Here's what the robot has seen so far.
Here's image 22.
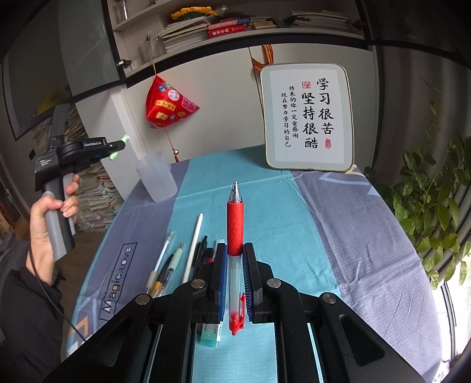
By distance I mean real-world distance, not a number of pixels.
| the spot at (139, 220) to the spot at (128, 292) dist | 0.170 metres |
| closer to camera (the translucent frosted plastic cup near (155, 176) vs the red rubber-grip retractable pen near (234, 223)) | the red rubber-grip retractable pen |
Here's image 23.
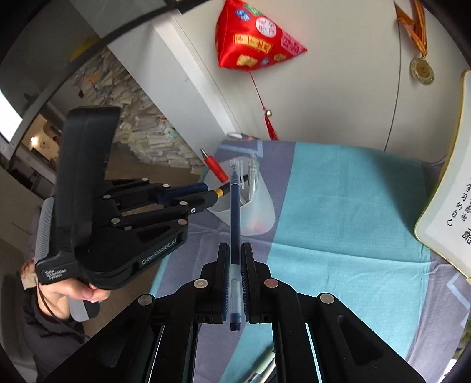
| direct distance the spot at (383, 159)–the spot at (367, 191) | 0.075 metres |
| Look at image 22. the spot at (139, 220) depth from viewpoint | 0.354 metres |
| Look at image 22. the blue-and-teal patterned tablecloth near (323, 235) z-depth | 0.236 metres |
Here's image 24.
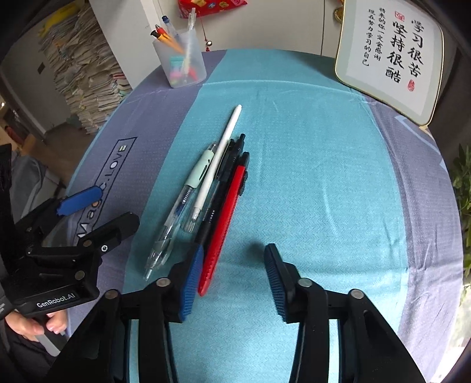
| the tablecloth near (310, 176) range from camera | 0.150 metres |
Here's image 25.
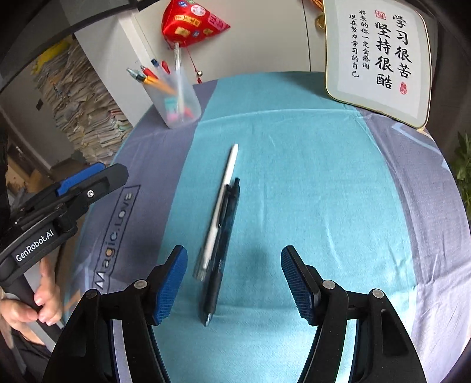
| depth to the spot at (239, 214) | 0.169 metres |
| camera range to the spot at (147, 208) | 0.201 metres |
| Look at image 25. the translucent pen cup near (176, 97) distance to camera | 0.233 metres |
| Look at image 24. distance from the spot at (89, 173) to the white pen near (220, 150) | 0.195 metres |
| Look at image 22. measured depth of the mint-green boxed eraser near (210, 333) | 0.161 metres |
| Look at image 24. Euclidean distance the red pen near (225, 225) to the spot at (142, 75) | 0.773 metres |
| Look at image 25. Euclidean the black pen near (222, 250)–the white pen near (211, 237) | 0.016 metres |
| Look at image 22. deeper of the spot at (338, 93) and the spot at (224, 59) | the spot at (224, 59) |
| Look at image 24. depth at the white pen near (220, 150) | 0.167 metres |
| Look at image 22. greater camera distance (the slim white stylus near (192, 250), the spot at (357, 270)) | the slim white stylus near (192, 250) |
